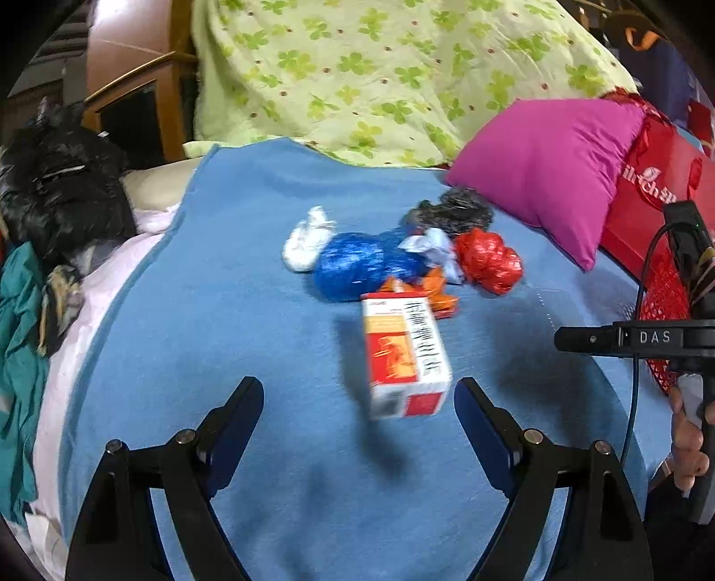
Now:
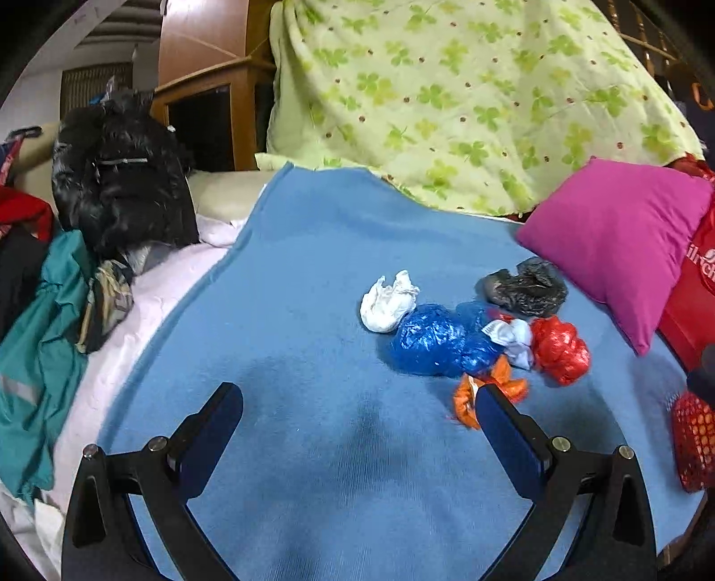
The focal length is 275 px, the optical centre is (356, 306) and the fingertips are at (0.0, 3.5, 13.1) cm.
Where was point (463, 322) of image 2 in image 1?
[379, 240]
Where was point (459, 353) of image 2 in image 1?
[377, 268]
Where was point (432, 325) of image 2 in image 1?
[347, 246]
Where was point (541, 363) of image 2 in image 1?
[471, 275]
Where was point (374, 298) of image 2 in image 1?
[296, 242]
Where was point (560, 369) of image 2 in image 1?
[491, 277]
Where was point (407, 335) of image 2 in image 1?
[326, 260]
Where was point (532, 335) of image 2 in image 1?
[456, 249]
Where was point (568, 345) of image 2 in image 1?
[494, 251]
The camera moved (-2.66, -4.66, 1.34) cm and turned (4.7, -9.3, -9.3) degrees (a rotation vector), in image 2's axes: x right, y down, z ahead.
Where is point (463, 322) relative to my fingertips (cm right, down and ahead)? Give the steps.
Match in image 1: (379, 240)
Lens distortion: small
With the camera's turn undone = (379, 240) rotated by (-4.7, 9.3, 9.3) degrees = (433, 270)
Disparity in y = 270 - 322 = -52 px
Pixels from centre = 270 - 306 = -36 px
Depth = (focal length · move down - pixels from centre · move ahead) / disparity = (275 · (-4.66) - (-36) · 1.34) / (-52) = (-1281.5 - (-48.24)) / (-52) = -1233.26 / (-52) = 23.7 cm
Right of the camera ≈ 9.7 cm
Down from the camera ≈ 1.4 cm
Offset = (right, down, depth) - fingertips = (9.7, 1.4, 23.7) - (0.0, 3.5, 13.1) = (9.7, -2.1, 10.6) cm
Would closing now pinch that exact spot? no
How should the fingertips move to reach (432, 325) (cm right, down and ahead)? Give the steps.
Match in image 1: (347, 246)
Lens distortion: small
With the camera's turn undone = (347, 246) rotated by (-4.7, 9.3, 9.3) degrees = (399, 272)
Disparity in y = 272 - 325 = -53 px
Pixels from centre = 272 - 306 = -34 px
Depth = (focal length · move down - pixels from centre · move ahead) / disparity = (275 · (-4.66) - (-34) · 1.34) / (-53) = (-1281.5 - (-45.56)) / (-53) = -1235.94 / (-53) = 23.3 cm
Right of the camera ≈ 6.6 cm
Down from the camera ≈ 1.6 cm
Offset = (right, down, depth) - fingertips = (6.6, 1.6, 23.3) - (0.0, 3.5, 13.1) = (6.6, -1.9, 10.2) cm
Would closing now pinch that exact spot? no
